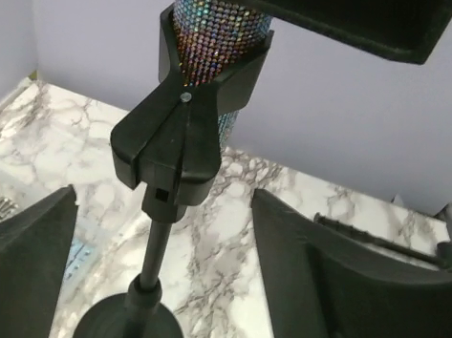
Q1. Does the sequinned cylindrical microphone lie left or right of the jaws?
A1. Right, that's it.

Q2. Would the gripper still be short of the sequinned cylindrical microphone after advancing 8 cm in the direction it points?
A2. No

